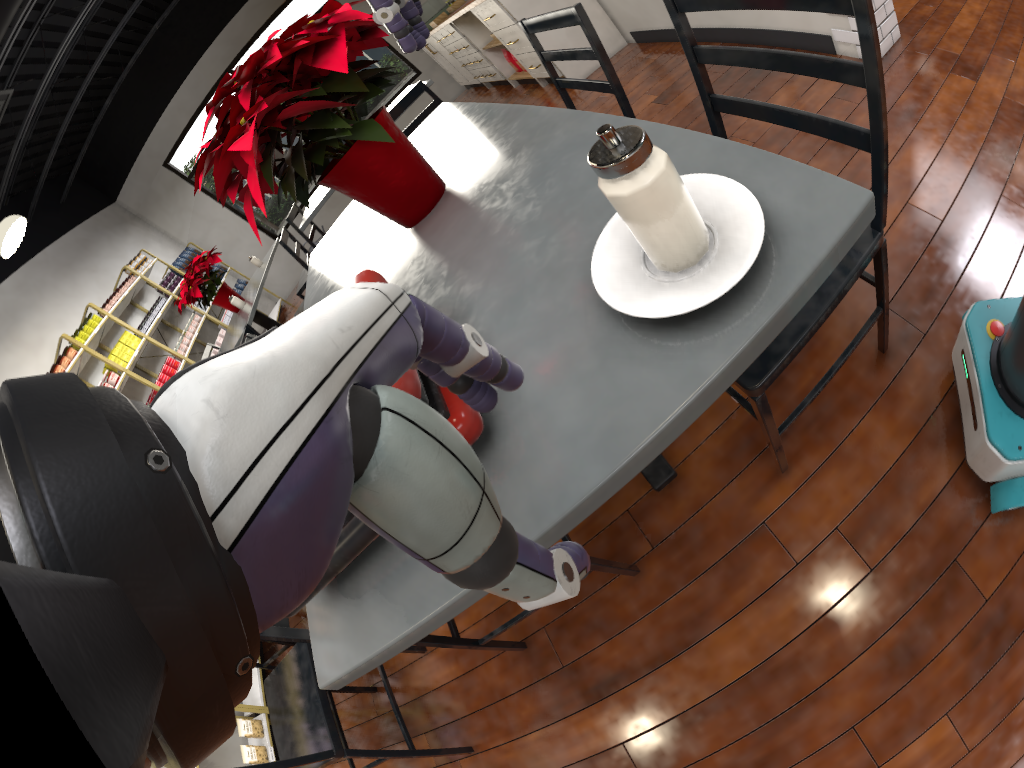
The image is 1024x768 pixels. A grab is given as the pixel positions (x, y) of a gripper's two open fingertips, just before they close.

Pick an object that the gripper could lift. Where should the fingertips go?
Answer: [[588, 190], [669, 140]]

